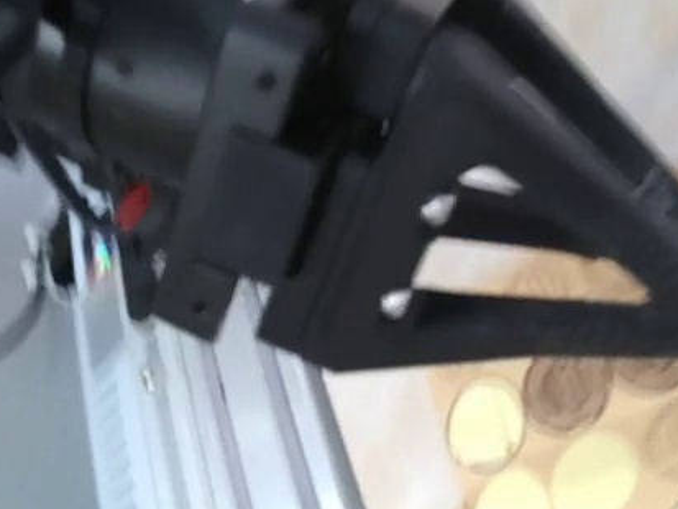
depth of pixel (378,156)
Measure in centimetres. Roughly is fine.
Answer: Roughly 14 centimetres from the viewpoint.
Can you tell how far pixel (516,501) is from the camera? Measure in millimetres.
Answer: Somewhere near 234 millimetres.
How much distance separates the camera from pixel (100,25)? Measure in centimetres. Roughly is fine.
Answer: 16 centimetres from the camera.
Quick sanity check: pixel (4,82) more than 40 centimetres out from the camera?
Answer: nope
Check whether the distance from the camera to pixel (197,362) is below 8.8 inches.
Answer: nope
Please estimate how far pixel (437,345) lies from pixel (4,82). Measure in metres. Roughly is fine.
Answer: It comes to 0.10 metres.
